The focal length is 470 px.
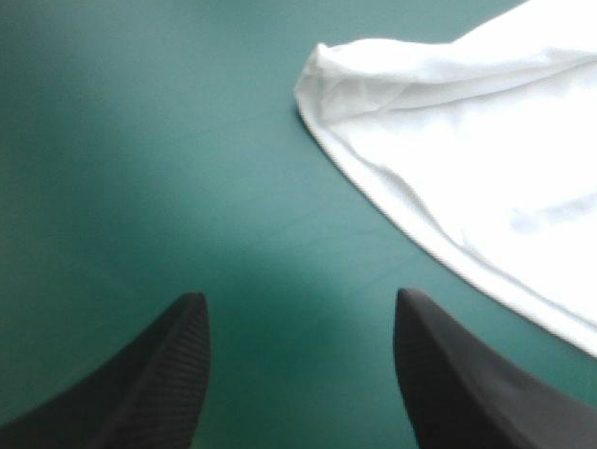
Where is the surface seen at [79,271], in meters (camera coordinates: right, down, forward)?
(-0.100, 0.021, 0.219)

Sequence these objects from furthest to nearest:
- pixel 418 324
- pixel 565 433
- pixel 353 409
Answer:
pixel 353 409
pixel 418 324
pixel 565 433

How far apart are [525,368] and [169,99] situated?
208 mm

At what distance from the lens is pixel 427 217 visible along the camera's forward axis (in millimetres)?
224

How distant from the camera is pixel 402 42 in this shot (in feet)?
0.771

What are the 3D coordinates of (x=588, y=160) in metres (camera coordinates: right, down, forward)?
(0.138, -0.031, 0.227)

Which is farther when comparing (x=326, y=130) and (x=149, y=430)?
(x=326, y=130)

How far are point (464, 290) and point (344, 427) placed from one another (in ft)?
0.266

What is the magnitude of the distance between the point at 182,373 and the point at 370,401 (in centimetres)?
13.7

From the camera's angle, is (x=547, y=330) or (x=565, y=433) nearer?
(x=565, y=433)

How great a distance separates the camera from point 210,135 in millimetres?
229

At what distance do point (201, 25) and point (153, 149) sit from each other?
0.068 meters

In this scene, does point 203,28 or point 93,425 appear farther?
point 203,28

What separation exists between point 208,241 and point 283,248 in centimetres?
3.5

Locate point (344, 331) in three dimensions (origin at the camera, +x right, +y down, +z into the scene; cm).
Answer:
(2.1, 4.8, 21.8)

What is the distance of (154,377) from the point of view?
0.083m

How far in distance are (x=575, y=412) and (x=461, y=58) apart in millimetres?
198

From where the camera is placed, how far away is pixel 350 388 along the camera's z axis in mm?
215

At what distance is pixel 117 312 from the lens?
8.53 inches

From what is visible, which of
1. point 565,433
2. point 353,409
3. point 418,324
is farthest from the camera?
point 353,409

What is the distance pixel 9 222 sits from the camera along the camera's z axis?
8.67 inches

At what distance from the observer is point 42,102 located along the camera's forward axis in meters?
0.229

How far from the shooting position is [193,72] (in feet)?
0.764
